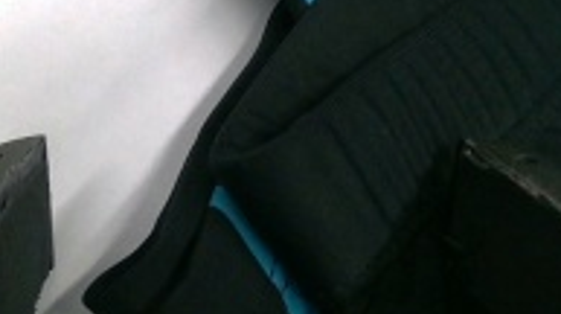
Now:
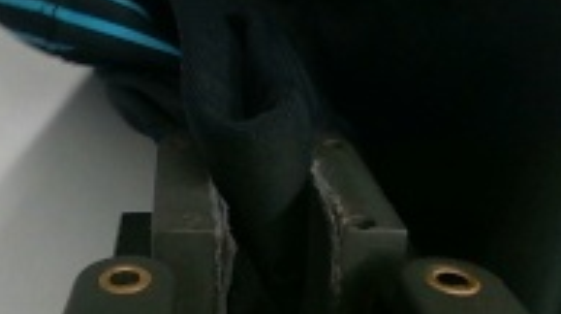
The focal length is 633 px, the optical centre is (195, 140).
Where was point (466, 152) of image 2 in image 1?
moved
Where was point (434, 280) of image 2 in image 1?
on the gripper
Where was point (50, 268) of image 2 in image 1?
hidden
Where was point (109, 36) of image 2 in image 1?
moved
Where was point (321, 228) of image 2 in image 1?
on the gripper
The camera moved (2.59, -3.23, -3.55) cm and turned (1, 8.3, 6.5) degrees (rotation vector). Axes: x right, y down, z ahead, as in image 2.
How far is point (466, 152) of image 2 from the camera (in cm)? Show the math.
In image 1: it moved, so can't triangulate
Depth by eye ≈ 9.6 cm
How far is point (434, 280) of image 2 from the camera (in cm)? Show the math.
In image 1: it moves with the camera, so can't triangulate
Depth by eye ≈ 6.8 cm
